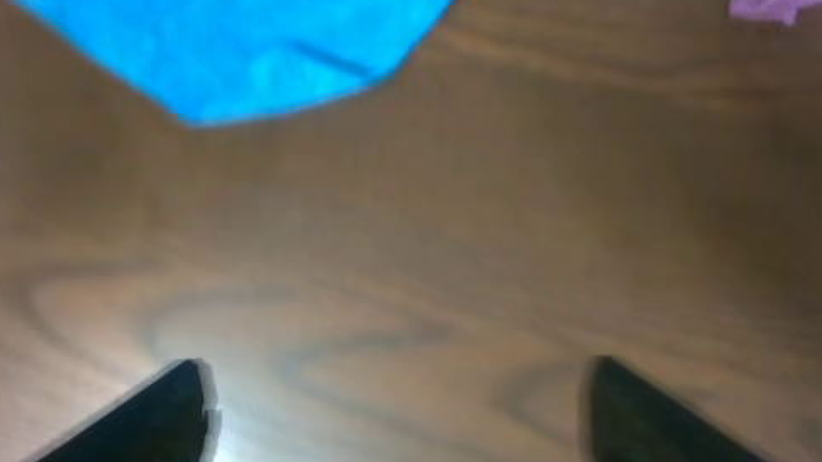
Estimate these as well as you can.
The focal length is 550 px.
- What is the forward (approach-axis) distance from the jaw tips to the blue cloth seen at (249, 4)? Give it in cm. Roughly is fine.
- 35 centimeters
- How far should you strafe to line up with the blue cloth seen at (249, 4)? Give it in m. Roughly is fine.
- 0.10 meters to the left
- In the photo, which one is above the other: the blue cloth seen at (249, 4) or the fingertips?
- the blue cloth seen at (249, 4)
